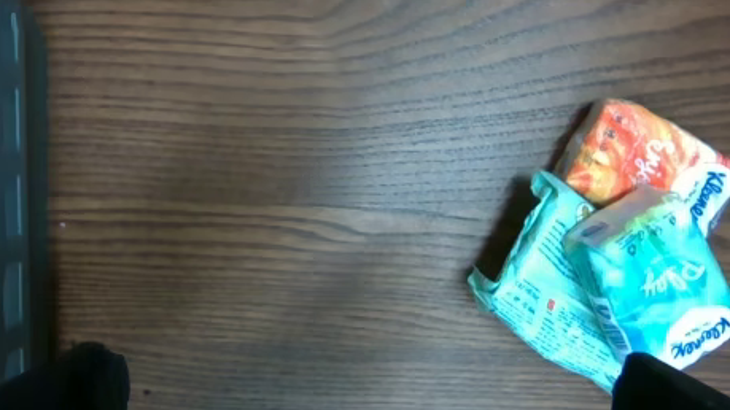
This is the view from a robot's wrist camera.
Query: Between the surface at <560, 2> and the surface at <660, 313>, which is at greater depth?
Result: surface at <560, 2>
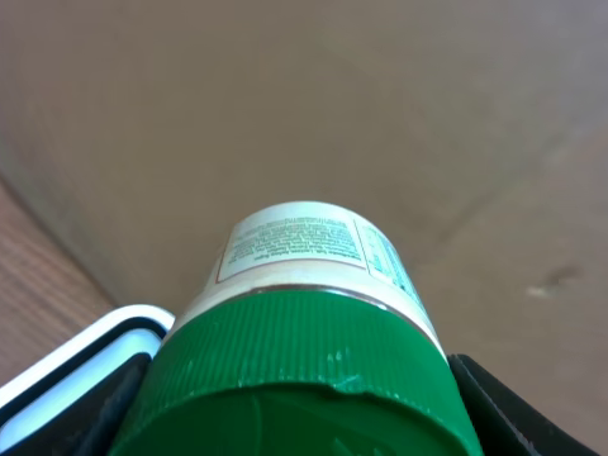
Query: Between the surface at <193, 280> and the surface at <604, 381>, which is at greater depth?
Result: surface at <193, 280>
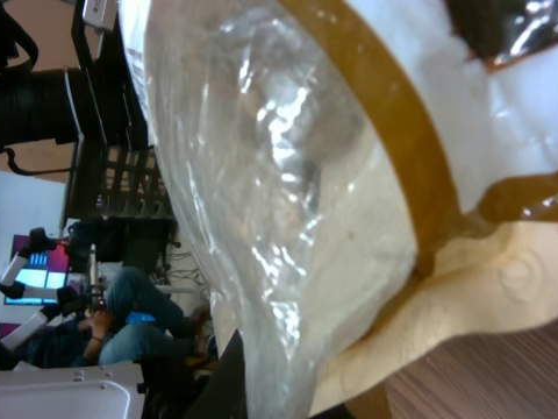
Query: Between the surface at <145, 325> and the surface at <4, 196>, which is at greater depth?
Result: surface at <4, 196>
